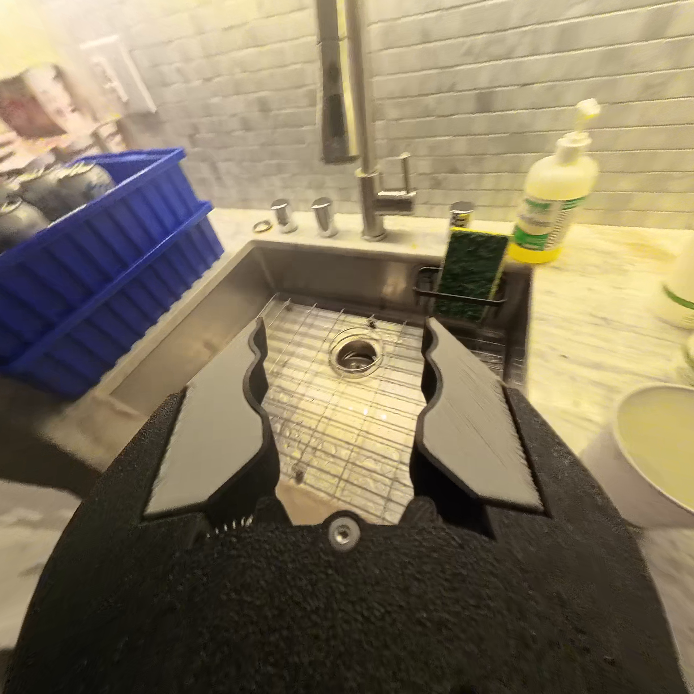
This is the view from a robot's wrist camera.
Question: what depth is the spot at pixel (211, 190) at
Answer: 75.7 centimeters

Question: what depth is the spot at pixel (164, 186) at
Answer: 49.1 centimeters

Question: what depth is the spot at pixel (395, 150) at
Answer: 52.4 centimeters

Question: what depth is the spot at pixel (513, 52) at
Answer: 38.1 centimeters

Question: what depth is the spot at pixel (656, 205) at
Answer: 44.1 centimeters

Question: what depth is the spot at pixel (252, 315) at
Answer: 73.1 centimeters

